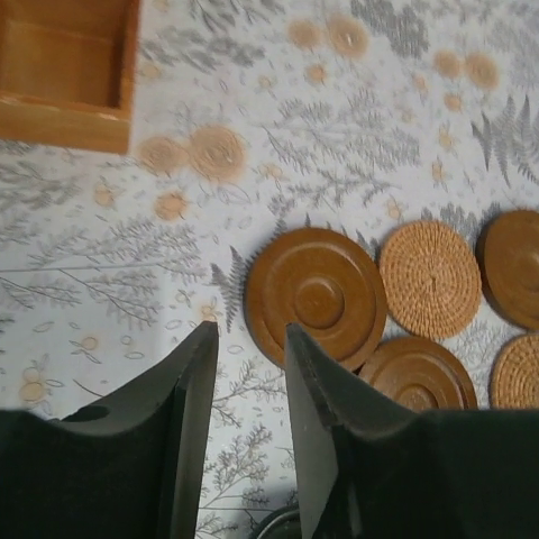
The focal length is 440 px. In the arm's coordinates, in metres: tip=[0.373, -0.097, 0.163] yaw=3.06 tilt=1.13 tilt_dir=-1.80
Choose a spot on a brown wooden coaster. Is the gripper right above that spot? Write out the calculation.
Brown wooden coaster: at (524, 253)
Spot straight below the gripper: (184, 354)
Offset right in the image: about 0.295 m
Offset up in the image: about 0.092 m
Image right, in the arm's axes = (cos(yaw), sin(yaw)) = (cos(3.06), sin(3.06)) = (-0.997, 0.082)
Image up, in the arm's axes = (-sin(yaw), cos(yaw)) = (-0.082, -0.997)
Move = offset right * image right + offset up * image up = 0.295 * (-0.997, 0.082) + 0.092 * (-0.082, -0.997) = (-0.302, -0.068) m
Goal = tip + move = (0.373, -0.097) + (-0.302, -0.068) = (0.071, -0.165) m
Length of the move = sqrt((-0.302)^2 + (-0.068)^2) = 0.310 m
Lined up (within 0.02 m)? 0.310 >= 0.02, so no
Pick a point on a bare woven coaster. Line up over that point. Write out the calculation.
Bare woven coaster: at (428, 264)
Spot straight below the gripper: (184, 354)
Offset right in the image: about 0.193 m
Offset up in the image: about 0.074 m
Image right, in the arm's axes = (cos(yaw), sin(yaw)) = (cos(3.06), sin(3.06)) = (-0.997, 0.082)
Image up, in the arm's axes = (-sin(yaw), cos(yaw)) = (-0.082, -0.997)
Move = offset right * image right + offset up * image up = 0.193 * (-0.997, 0.082) + 0.074 * (-0.082, -0.997) = (-0.198, -0.058) m
Goal = tip + move = (0.373, -0.097) + (-0.198, -0.058) = (0.175, -0.155) m
Length of the move = sqrt((-0.198)^2 + (-0.058)^2) = 0.206 m
Lined up before the move (within 0.02 m)? 0.206 >= 0.02, so no
